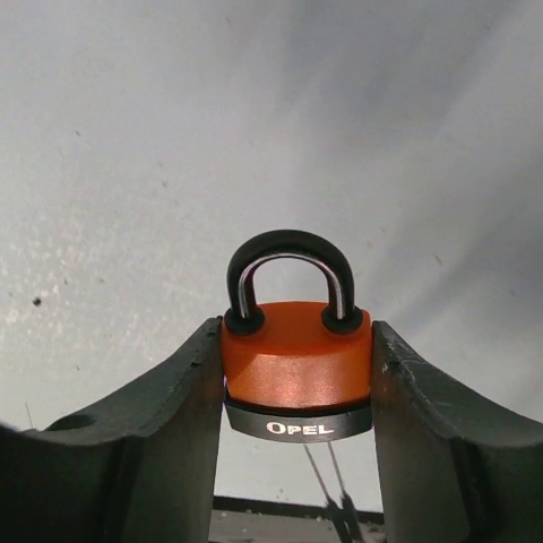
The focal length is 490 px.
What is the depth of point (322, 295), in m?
0.228
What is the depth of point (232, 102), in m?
0.160
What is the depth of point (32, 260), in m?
0.190
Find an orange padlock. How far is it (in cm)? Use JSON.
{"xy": [294, 344], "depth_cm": 13.1}
